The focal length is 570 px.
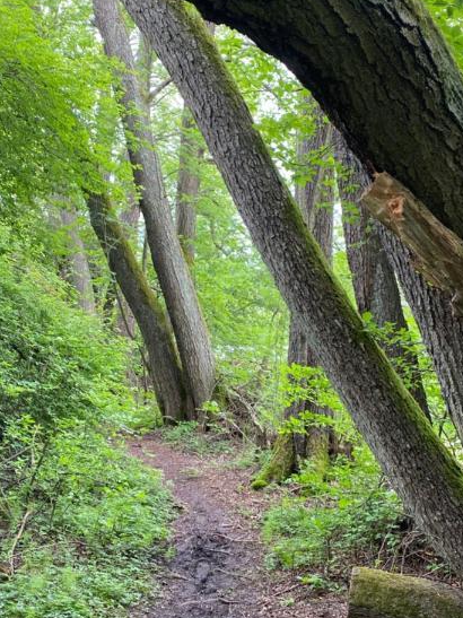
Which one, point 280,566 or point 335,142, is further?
point 280,566

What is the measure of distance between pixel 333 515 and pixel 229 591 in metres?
1.20

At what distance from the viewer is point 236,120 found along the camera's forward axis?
13.6ft

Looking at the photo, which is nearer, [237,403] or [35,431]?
[35,431]

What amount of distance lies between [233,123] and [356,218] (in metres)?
1.49

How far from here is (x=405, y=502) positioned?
359 cm

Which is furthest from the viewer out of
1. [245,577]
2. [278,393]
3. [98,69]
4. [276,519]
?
[278,393]

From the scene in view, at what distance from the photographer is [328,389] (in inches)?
214

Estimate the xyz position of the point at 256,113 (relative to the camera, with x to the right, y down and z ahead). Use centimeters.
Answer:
(28, -211, 651)

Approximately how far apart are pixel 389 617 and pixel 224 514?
396 centimetres

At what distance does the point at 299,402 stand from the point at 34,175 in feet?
14.6

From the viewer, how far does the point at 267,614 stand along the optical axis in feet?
14.5

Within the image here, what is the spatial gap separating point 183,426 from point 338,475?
691 cm

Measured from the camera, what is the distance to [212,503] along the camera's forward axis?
303 inches

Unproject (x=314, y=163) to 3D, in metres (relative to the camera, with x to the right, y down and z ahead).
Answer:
(0.61, -1.06, 4.34)

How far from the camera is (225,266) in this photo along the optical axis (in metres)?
16.1

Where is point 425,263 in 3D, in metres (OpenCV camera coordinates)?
(0.71, -0.16, 2.10)

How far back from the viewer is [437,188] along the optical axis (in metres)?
2.14

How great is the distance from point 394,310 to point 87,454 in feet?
12.9

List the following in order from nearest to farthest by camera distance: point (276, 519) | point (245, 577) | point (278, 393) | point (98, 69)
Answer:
point (245, 577)
point (276, 519)
point (98, 69)
point (278, 393)

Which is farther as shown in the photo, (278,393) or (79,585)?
(278,393)

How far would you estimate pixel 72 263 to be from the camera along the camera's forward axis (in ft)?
46.1

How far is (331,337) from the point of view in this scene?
12.4 ft
